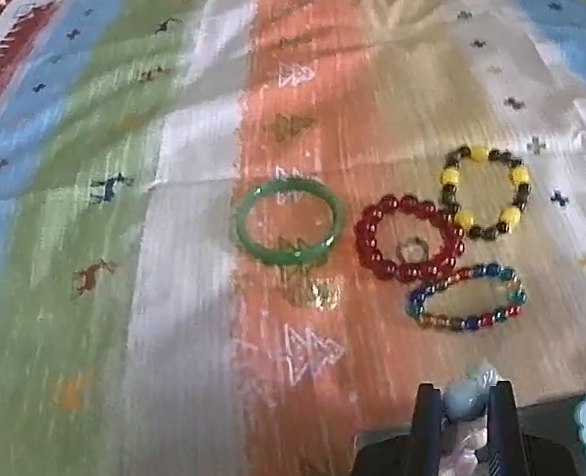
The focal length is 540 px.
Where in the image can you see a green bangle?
[286,224]

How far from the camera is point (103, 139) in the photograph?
438mm

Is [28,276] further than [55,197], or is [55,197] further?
[55,197]

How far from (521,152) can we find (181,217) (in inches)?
10.20

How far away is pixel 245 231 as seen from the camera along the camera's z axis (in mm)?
360

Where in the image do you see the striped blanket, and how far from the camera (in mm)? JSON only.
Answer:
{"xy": [104, 218], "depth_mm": 379}

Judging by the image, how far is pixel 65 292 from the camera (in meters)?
0.34

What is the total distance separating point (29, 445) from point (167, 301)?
12.4cm

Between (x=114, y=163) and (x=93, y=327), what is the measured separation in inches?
5.89

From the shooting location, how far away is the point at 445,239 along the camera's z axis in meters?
0.34

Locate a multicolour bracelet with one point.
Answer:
(468, 297)

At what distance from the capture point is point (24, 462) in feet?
0.86

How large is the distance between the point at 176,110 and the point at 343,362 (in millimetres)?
273

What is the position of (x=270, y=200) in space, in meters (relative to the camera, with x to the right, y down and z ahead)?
(-0.016, -0.026, 0.378)

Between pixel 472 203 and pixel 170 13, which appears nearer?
pixel 472 203

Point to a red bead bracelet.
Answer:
[409,238]

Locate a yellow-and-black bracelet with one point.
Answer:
[486, 190]

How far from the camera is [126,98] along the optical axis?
0.48 meters

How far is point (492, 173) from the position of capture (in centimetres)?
37.2

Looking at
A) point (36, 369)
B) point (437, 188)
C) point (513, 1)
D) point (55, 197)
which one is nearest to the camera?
point (36, 369)

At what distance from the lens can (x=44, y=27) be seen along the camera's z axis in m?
0.61

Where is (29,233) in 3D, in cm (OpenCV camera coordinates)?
(-20.6, -0.6, 37.8)
